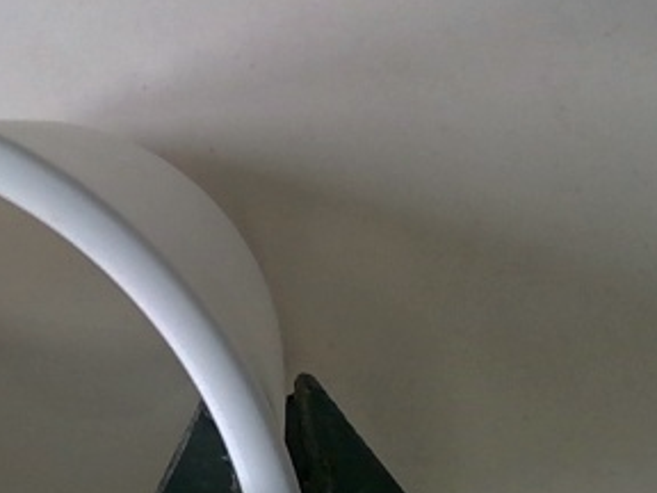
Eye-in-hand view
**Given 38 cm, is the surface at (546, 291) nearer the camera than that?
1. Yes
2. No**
1

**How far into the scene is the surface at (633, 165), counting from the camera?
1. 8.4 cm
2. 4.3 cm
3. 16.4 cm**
3

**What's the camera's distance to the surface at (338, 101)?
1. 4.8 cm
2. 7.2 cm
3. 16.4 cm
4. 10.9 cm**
3

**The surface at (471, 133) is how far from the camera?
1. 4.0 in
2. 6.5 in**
2

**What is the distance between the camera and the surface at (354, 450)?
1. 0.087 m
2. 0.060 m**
1

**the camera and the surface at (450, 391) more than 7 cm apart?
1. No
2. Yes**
2

